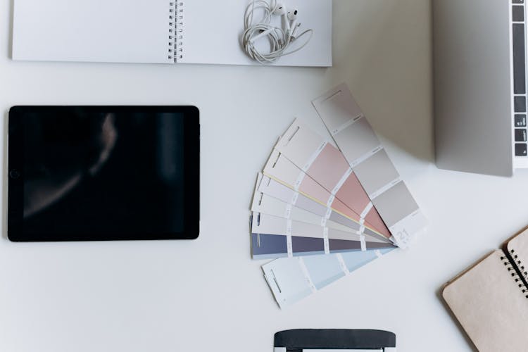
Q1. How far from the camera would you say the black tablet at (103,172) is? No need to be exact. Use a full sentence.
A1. The distance between the lens and the black tablet at (103,172) is 72 centimeters.

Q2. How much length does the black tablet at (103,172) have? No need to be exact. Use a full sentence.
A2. Based on the photo, the length of the black tablet at (103,172) is estimated at 24 centimeters.

